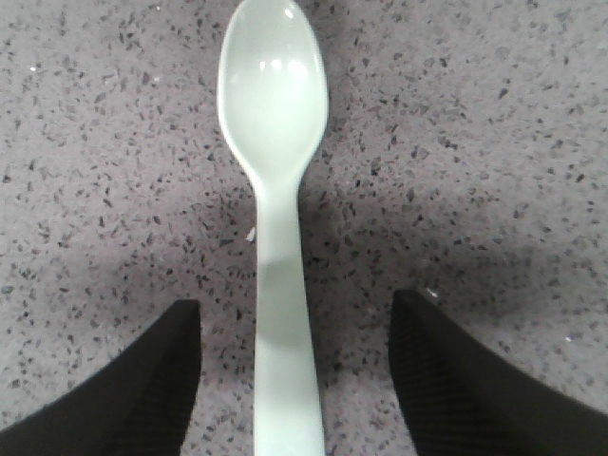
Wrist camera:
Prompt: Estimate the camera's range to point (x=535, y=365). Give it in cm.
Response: around 15.7 cm

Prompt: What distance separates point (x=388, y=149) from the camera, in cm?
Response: around 15.5 cm

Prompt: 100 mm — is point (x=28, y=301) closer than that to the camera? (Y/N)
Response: N

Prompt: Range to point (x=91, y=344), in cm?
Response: around 16.1 cm

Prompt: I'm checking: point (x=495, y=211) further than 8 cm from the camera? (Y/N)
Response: Y

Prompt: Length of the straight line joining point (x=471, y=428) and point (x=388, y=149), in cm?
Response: around 9.6 cm

